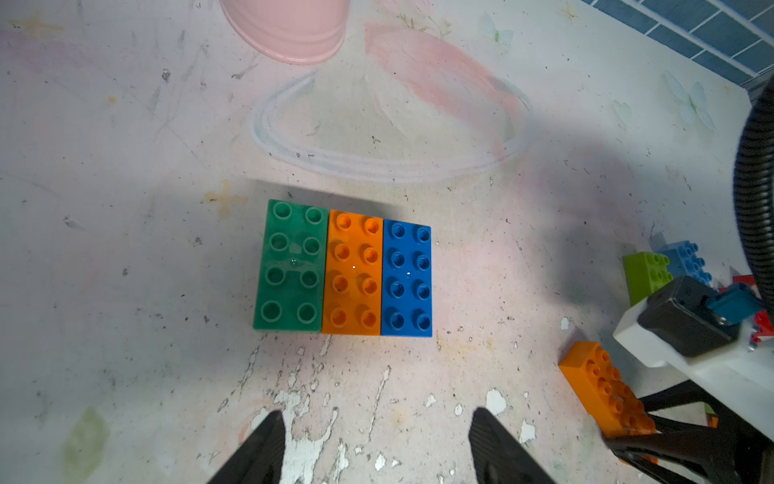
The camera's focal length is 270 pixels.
Along the image's vertical axis, the green brick at (291, 281) is displaced from the pink cup in this direction: down.
Looking at the gripper, you'd find the orange brick at (356, 232) off to the left in this shot.
In the image, the sideways direction toward the pink cup for the gripper is left.
The vertical direction in the picture that takes the pink cup to the orange brick at (356, 232) is down.
The gripper backs away from the green brick at (291, 281) by moving to the right.
In the image, the sideways direction away from the blue brick at (406, 281) for the gripper is left.
